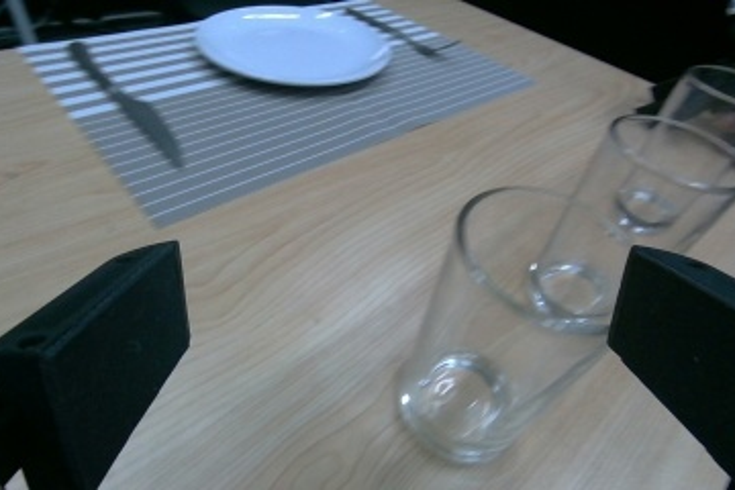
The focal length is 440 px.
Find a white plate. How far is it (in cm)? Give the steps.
Position in the image: (305, 45)
Edge pixels: (199, 45), (386, 45)
Apparent span = 386 − 199 = 187 px
Real span ≈ 19.7 cm
Distance = focal length × real span ÷ apparent span = 440 × 19.7 ÷ 187 = 46.4 cm
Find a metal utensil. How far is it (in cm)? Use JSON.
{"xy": [139, 111], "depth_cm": 36.6}
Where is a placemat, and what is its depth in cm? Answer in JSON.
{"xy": [260, 131], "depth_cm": 36.8}
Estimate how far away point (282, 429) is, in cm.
19.9
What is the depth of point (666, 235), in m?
0.198
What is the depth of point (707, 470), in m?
0.209
